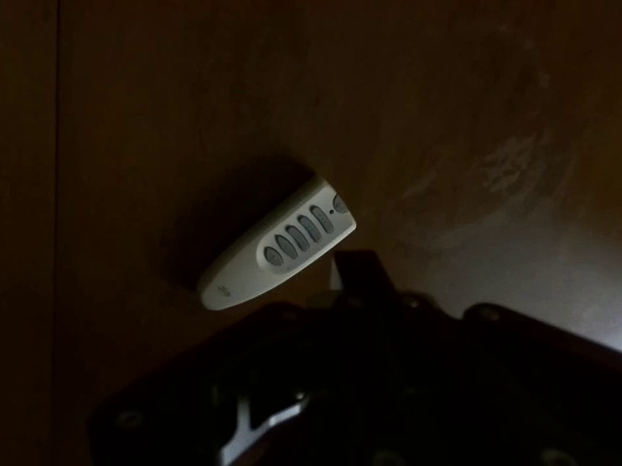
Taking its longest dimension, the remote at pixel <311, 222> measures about 5.4 inches.
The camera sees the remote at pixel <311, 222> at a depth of 14.0 inches.
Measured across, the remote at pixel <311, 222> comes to 2.0 inches.
